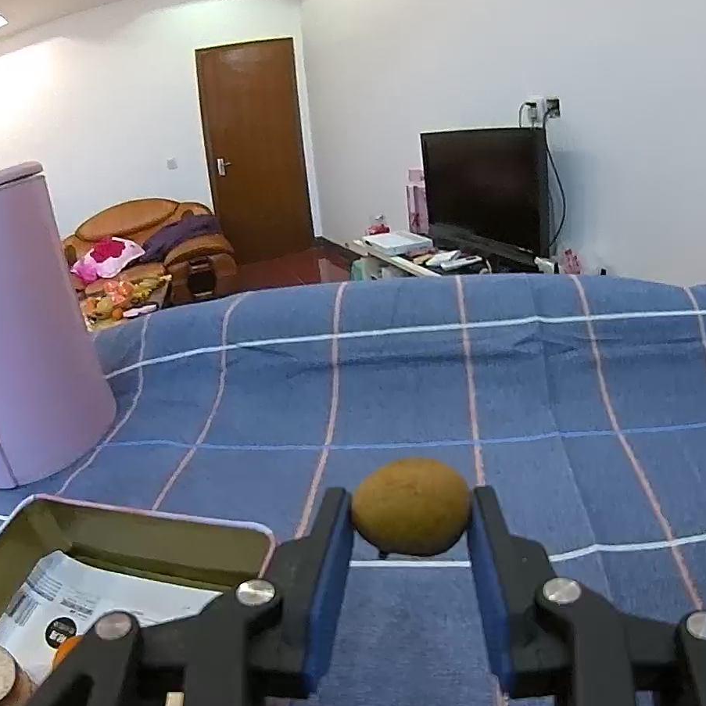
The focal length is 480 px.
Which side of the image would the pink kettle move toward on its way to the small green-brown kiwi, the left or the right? right
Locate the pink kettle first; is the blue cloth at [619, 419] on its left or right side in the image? right
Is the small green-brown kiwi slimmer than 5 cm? yes
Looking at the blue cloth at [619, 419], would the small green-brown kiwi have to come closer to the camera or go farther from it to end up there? farther
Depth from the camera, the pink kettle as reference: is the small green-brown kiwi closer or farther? closer
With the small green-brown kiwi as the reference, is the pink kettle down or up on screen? up
